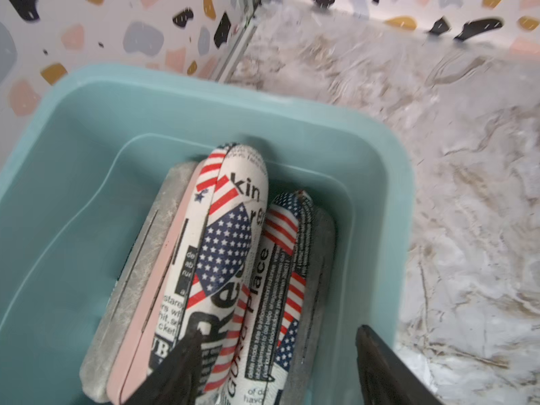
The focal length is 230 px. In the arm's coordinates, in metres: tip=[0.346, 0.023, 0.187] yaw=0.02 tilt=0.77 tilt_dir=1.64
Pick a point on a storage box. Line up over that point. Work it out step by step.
Storage box: pixel (121, 121)
Going straight down, the gripper lands at: (282, 321)
Error right in the picture ≈ -0.117 m
Error up in the picture ≈ 0.129 m
Picture right, in the arm's axes = (cos(yaw), sin(yaw)) = (cos(0.02), sin(0.02)) = (1.000, 0.020)
Picture up, in the arm's axes = (-sin(yaw), cos(yaw)) = (-0.020, 1.000)
Move = error right * picture right + error up * picture up = -0.117 * (1.000, 0.020) + 0.129 * (-0.020, 1.000) = (-0.120, 0.127) m
Goal = tip + move = (0.346, 0.023) + (-0.120, 0.127) = (0.226, 0.150) m
Distance to move = sqrt((-0.120)^2 + 0.127^2) = 0.175 m
Lined up already (within 0.02 m)? 0.175 >= 0.02, so no
